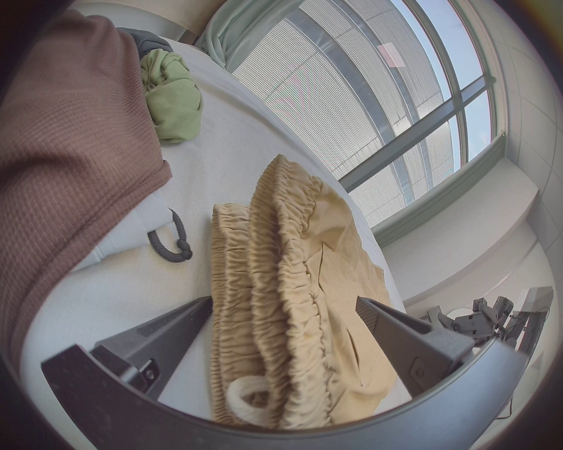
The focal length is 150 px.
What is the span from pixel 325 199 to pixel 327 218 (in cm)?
2.0

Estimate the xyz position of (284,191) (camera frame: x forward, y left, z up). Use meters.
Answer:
(0.072, -0.002, 0.017)

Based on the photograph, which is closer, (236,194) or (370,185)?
(236,194)

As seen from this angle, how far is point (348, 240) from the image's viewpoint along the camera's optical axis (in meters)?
0.180

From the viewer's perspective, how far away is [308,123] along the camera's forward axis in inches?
40.26

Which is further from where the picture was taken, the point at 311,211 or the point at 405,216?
the point at 405,216

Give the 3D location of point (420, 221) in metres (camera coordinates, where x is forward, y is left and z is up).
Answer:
(1.476, -1.728, 0.054)

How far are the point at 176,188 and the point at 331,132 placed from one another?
1.321 meters

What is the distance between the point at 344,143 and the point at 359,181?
37.3cm

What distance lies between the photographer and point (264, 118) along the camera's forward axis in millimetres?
343

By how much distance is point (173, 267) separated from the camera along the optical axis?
6.6 cm

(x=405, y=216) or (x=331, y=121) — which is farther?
(x=405, y=216)

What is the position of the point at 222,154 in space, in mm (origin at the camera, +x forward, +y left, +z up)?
(149, 63, 76)

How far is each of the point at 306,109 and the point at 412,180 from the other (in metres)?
1.327

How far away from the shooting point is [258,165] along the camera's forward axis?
19.8 cm

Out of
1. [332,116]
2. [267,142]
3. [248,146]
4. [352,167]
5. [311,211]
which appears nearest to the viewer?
[311,211]

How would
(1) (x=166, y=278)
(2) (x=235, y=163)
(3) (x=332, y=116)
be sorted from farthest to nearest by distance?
(3) (x=332, y=116) → (2) (x=235, y=163) → (1) (x=166, y=278)

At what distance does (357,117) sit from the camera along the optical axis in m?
0.958

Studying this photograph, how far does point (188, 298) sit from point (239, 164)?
5.74 inches

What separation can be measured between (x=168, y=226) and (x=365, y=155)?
1.563 m

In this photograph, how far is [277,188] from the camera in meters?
0.071

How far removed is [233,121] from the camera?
22.1 centimetres

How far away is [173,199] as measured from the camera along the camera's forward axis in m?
0.084
